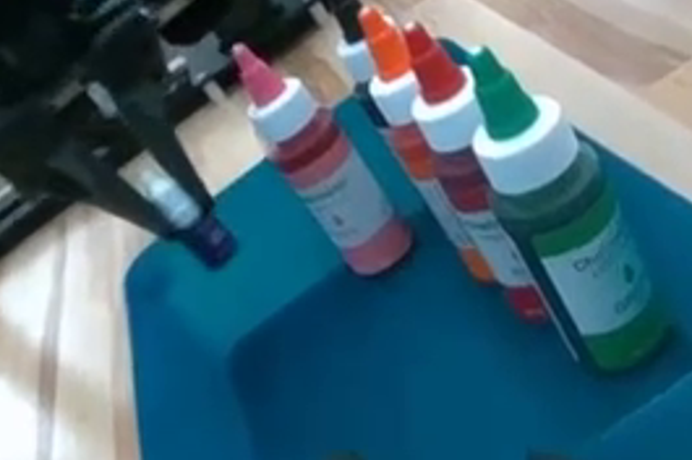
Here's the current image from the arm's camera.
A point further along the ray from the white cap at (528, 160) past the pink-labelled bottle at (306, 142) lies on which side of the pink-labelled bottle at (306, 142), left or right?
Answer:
left
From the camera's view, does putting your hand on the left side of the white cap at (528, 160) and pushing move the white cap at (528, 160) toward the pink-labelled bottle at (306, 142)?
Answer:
no
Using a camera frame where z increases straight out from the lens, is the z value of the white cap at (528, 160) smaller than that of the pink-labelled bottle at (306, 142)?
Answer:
yes
